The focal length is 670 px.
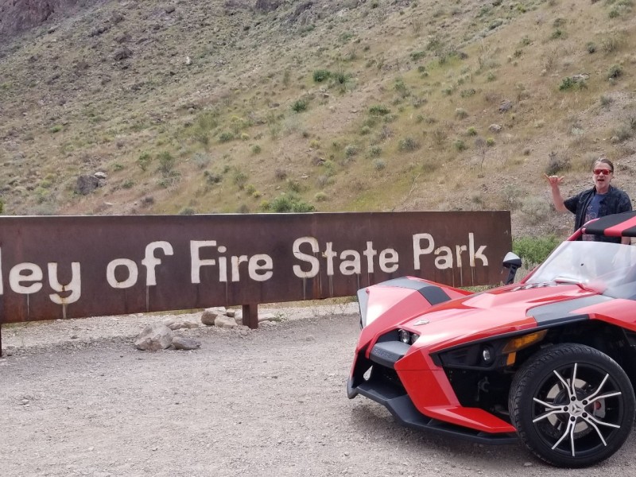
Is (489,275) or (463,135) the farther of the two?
(463,135)

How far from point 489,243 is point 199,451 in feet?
24.0

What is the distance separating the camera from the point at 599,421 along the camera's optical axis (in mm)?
3855

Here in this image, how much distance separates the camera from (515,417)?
12.4 ft

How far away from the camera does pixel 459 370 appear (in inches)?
159

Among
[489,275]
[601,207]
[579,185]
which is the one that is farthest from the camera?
[579,185]

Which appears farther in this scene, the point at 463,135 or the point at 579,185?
the point at 463,135

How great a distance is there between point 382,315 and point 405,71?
125 feet

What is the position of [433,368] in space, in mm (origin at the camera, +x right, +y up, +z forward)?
(688, -773, 3984)

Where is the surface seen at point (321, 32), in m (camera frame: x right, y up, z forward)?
(0.29, 16.86, 54.78)

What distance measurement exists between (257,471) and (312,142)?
3193 cm

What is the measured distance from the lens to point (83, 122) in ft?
175

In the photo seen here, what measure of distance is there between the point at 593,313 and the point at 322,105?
124ft

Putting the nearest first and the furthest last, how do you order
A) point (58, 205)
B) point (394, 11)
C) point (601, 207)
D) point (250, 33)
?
point (601, 207) < point (58, 205) < point (394, 11) < point (250, 33)

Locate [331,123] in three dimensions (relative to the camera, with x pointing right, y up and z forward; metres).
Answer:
(0.78, 6.40, 37.34)

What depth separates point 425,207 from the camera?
25.4m

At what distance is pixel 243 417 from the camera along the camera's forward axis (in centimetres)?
511

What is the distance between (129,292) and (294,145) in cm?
2837

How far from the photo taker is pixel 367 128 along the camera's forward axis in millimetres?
34906

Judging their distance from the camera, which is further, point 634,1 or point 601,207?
point 634,1

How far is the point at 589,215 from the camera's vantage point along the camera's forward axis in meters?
6.55

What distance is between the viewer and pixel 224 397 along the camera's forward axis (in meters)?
5.73

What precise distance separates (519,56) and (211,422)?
35.1 m
